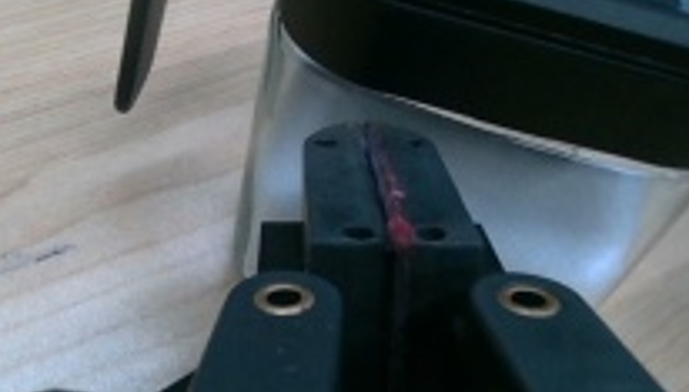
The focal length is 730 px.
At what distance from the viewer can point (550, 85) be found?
0.093m

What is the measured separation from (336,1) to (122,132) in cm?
9.9

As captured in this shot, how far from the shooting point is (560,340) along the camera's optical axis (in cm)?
6.8

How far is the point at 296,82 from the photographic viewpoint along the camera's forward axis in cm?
9.2

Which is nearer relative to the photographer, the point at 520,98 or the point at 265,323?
the point at 265,323

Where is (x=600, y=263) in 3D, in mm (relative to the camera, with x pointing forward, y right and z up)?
(120, 40, -10)

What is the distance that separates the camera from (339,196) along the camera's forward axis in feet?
0.277

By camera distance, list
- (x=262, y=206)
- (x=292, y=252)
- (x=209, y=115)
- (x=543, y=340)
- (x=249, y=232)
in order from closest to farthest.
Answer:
1. (x=543, y=340)
2. (x=292, y=252)
3. (x=262, y=206)
4. (x=249, y=232)
5. (x=209, y=115)

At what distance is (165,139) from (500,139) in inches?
4.05

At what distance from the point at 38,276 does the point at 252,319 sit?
3.68 inches

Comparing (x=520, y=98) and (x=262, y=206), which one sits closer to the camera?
(x=520, y=98)

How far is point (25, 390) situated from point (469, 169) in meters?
0.090

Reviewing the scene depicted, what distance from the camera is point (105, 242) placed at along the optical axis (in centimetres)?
15.4

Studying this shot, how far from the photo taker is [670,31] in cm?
9.0

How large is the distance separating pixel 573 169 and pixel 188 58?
123 millimetres

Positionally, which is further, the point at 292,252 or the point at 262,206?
the point at 262,206

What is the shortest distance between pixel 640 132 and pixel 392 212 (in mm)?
37

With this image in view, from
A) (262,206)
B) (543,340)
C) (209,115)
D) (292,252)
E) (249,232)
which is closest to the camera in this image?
(543,340)

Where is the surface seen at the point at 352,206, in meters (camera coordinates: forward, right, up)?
(0.083, 0.001, -0.001)

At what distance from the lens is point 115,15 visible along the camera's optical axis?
0.664ft

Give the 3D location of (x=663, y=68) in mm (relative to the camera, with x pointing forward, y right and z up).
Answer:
(91, 39, 16)

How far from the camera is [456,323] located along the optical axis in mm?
79

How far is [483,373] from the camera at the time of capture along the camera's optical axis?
0.071m
